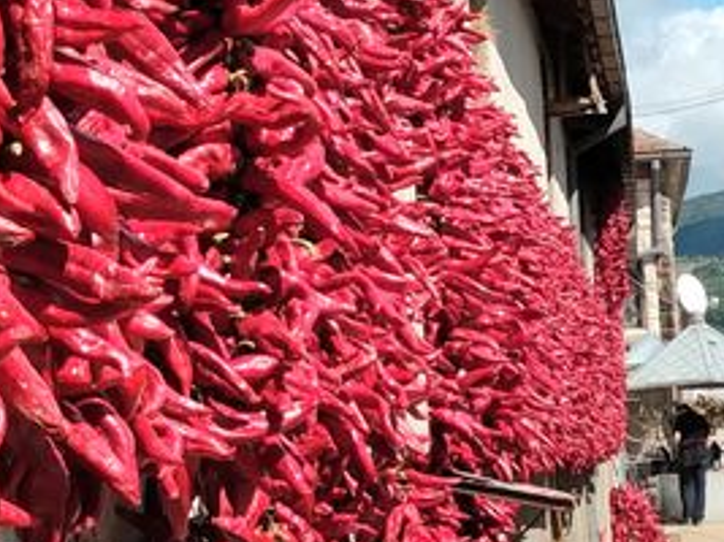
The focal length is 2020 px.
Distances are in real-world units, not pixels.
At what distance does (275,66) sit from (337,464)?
1.05m

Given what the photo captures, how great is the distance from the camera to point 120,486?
6.28 feet

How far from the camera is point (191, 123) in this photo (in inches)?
84.8

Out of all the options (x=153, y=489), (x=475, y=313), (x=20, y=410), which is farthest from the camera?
(x=475, y=313)

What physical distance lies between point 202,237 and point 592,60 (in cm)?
1711

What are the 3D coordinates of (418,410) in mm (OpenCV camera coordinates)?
(153, 377, 5452)

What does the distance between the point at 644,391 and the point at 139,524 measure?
3627 cm

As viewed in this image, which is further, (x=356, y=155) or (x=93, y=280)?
(x=356, y=155)

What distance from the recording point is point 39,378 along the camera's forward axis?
1.59m

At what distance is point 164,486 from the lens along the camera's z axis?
8.47 ft

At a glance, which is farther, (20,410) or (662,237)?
(662,237)

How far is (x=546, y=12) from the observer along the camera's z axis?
58.5 ft

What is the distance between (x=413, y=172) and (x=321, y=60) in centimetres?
72

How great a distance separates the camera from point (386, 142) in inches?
150

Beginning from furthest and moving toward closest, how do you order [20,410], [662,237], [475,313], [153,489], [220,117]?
[662,237]
[475,313]
[153,489]
[220,117]
[20,410]

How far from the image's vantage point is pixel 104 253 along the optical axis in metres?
1.78

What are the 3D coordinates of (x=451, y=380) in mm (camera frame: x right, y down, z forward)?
(252, 309, 5692)

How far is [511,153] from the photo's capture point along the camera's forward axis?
833 cm

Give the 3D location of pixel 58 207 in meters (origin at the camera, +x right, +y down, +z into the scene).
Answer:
(-0.25, -0.05, 1.66)

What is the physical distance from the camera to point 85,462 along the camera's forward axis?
1.93 metres

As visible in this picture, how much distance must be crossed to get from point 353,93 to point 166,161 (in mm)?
1708

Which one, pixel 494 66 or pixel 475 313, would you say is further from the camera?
pixel 494 66

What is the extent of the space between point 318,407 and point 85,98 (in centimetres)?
150
